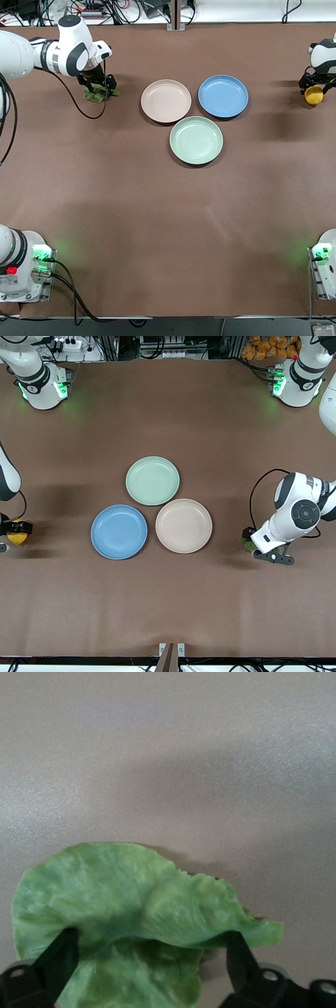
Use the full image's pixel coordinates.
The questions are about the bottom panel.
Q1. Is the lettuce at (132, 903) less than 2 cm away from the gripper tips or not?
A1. No

